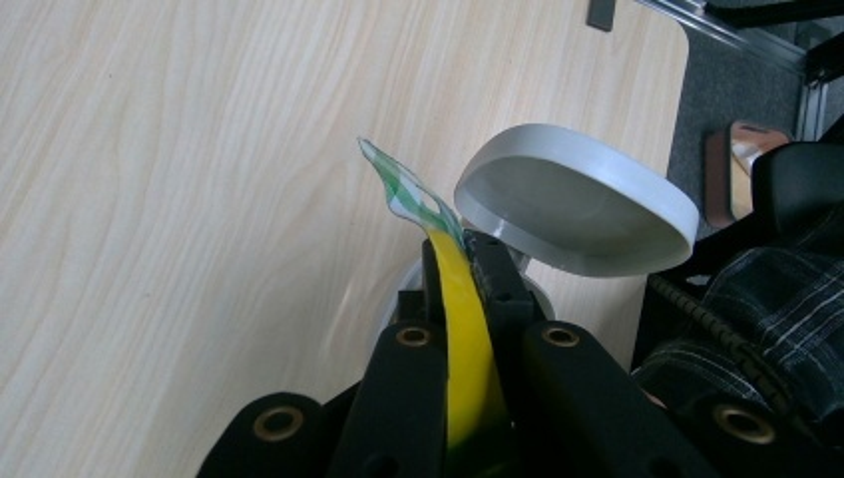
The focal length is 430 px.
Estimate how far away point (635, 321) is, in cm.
31.8
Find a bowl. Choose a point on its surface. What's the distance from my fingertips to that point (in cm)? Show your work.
Where the fingertips would meet: pixel (459, 267), depth ≈ 11.4 cm
Bowl: pixel (578, 200), depth ≈ 15.0 cm
Forward = object depth - fingertip depth = 15.0 - 11.4 = 3.6 cm
Right of the fingertips ≈ 4.5 cm
Down from the fingertips ≈ -2.1 cm
Distance = sqrt(forward^2 + right^2 + down^2) = sqrt(3.6^2 + 4.5^2 + (-2.1)^2) = 6.1 cm
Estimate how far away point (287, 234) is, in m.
0.276
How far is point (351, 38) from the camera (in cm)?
30.1
